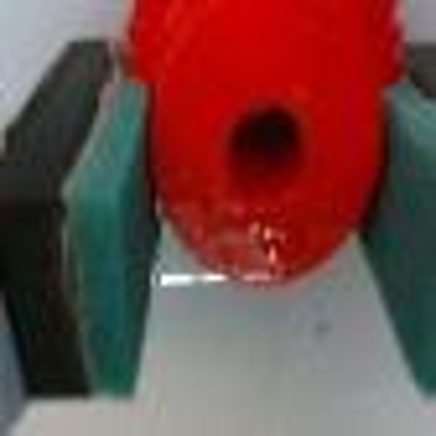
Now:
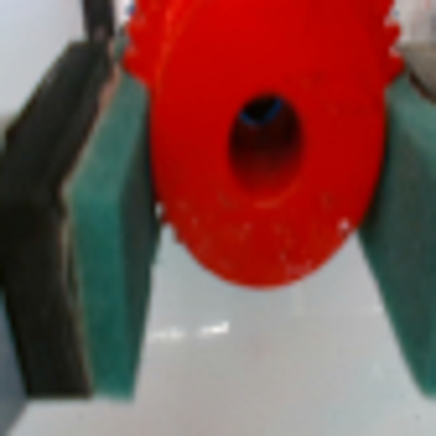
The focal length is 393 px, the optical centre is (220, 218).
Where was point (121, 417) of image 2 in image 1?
out of view
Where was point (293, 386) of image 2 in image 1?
out of view
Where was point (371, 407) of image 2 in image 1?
out of view
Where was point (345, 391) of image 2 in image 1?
out of view
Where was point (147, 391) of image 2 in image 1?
out of view
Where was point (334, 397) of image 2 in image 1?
out of view
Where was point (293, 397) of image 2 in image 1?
out of view
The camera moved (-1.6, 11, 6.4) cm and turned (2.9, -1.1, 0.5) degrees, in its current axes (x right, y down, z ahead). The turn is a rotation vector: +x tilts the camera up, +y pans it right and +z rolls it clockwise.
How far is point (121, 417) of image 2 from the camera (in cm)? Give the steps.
Same point in image 1: out of view, so can't triangulate
Estimated depth ~ 29.4 cm
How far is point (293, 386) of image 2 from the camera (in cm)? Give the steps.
Same point in image 1: out of view, so can't triangulate
Estimated depth ~ 28.3 cm
